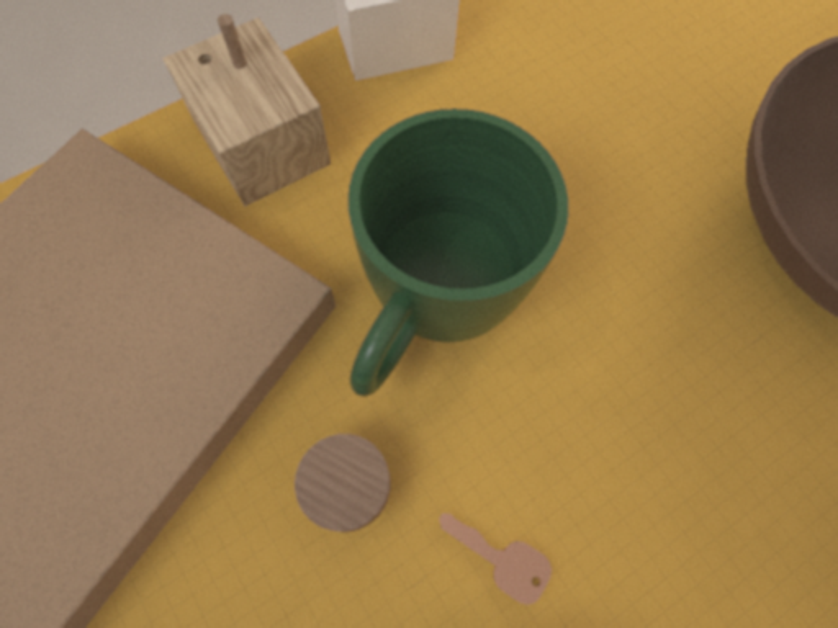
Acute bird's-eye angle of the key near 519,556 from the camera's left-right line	33°
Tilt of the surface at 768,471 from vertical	90°
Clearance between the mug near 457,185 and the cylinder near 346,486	1.7 cm
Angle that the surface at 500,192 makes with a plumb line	6°
